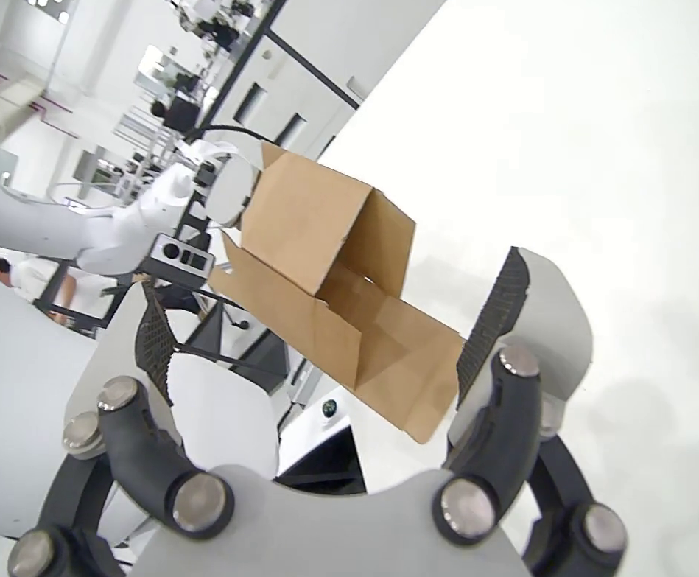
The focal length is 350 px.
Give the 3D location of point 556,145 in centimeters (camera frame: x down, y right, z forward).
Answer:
(-14.7, 21.3, 35.4)

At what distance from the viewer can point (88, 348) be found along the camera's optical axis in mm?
394

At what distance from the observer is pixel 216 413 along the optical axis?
1.574ft

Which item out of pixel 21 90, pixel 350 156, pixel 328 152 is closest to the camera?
pixel 350 156

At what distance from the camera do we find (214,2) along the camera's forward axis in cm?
167.6

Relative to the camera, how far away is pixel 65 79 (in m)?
4.826

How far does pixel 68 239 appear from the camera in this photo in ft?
1.708

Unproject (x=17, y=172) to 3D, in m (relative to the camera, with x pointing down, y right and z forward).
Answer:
(-1.556, -4.529, 4.423)

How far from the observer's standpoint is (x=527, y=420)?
0.246ft

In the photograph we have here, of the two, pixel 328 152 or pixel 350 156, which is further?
pixel 328 152

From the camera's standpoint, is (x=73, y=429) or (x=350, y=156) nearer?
(x=73, y=429)

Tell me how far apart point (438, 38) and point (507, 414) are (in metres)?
0.731

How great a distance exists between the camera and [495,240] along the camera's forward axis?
0.374m

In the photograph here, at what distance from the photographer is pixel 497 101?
0.442 m

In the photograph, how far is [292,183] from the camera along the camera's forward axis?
25.8 centimetres

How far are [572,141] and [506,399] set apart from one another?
1.200ft

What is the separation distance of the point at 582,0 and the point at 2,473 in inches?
30.38

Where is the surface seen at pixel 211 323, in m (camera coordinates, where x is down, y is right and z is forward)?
(0.165, -0.644, 1.611)

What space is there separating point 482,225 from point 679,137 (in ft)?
0.601

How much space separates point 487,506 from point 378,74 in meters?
1.049

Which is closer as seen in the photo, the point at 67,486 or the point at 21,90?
the point at 67,486

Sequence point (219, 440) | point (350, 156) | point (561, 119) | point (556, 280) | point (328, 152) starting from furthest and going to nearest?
point (328, 152) → point (350, 156) → point (219, 440) → point (561, 119) → point (556, 280)

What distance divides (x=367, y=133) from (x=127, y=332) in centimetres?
66.5
